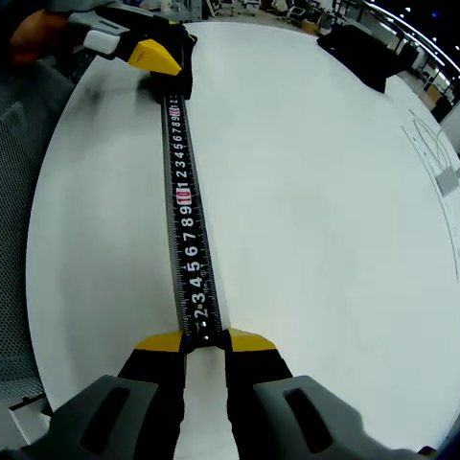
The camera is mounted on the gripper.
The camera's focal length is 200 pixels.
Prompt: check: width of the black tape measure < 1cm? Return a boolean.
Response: false

